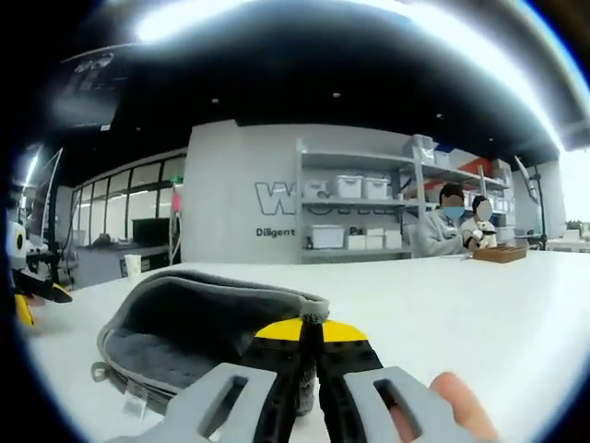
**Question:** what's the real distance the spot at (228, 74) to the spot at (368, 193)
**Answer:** Approximately 2184 millimeters.

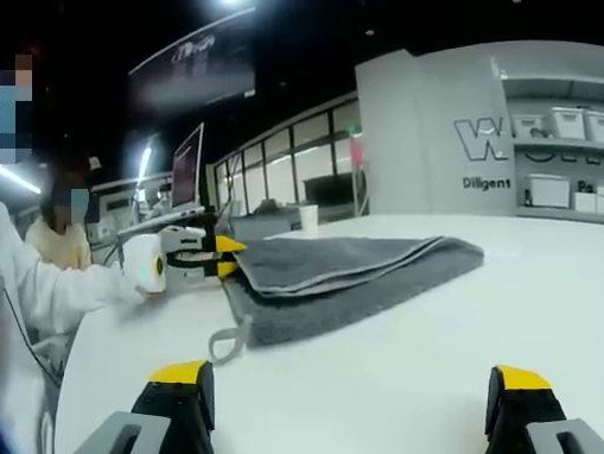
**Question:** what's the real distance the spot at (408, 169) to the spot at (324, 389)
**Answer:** Approximately 2812 millimeters.

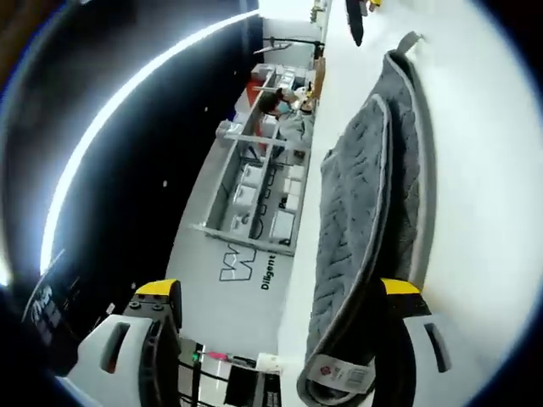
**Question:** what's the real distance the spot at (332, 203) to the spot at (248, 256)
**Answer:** Approximately 2581 millimeters.

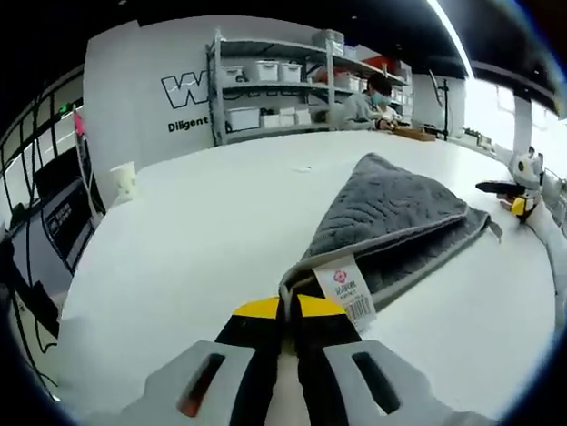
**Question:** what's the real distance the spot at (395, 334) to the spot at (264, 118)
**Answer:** Approximately 2495 millimeters.

